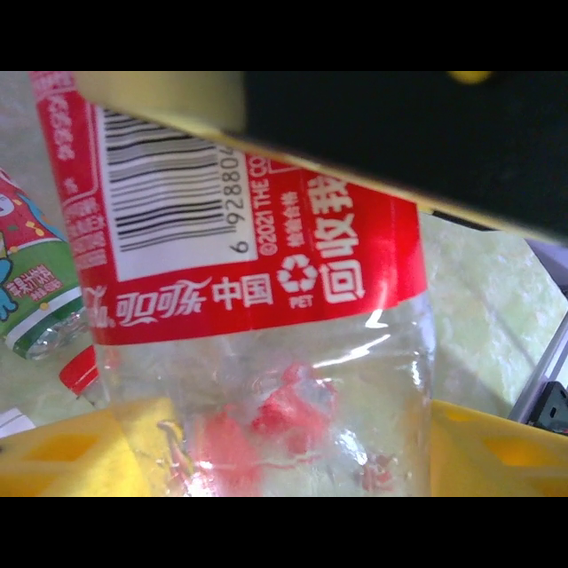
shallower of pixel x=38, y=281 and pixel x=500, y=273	pixel x=38, y=281
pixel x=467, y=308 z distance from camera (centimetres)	42
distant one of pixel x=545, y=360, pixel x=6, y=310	pixel x=545, y=360
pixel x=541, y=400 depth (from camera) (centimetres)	42
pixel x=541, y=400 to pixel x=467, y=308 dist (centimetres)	14
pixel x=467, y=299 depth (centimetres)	42
